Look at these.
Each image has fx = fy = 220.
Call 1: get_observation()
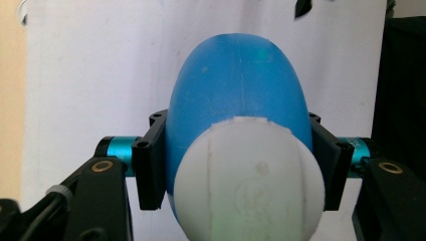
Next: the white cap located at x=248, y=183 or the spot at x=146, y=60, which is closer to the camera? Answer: The closer one is the white cap located at x=248, y=183.
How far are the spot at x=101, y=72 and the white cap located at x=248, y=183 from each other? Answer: Approximately 31.7 cm.
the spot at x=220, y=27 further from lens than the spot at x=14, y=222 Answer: Yes
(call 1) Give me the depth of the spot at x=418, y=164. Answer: Roughly 37.2 cm.
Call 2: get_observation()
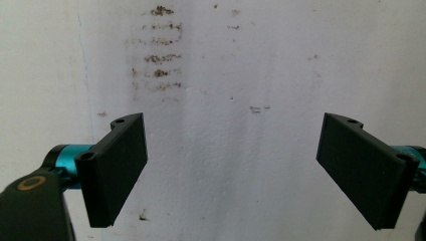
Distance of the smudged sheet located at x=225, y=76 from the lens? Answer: It's 16.8 cm away.
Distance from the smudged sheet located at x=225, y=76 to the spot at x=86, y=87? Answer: That's roughly 11.2 cm.
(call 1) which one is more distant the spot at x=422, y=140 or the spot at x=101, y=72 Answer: The spot at x=422, y=140 is the farther one.
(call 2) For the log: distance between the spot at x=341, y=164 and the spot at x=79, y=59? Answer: That's roughly 18.9 cm.
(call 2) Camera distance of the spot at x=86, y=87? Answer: Maybe 17.4 cm.
